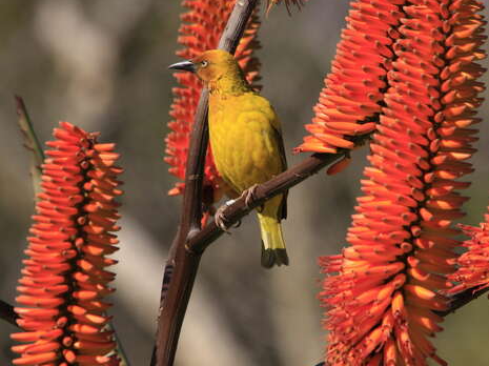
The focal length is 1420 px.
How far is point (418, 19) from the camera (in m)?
0.508
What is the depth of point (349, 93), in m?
0.527
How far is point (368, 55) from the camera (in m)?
0.530
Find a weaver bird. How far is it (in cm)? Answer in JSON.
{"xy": [243, 142], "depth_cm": 98.4}
